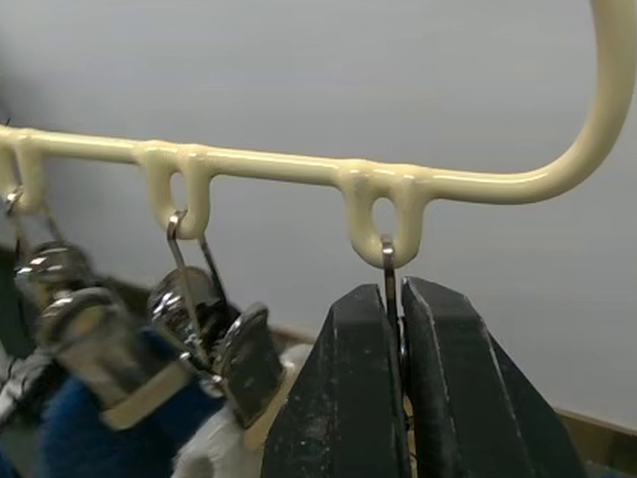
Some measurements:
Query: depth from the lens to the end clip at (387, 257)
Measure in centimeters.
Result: Maybe 11.8 cm.
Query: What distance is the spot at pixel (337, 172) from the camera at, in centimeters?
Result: 11.6 cm, roughly.
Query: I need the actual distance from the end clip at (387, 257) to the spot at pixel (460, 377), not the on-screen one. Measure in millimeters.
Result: About 49 mm apart.
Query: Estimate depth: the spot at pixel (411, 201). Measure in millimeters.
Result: Somewhere near 114 mm.
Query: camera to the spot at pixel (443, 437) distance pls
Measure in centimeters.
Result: About 6.5 cm from the camera.
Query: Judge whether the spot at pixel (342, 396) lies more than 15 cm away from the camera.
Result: No
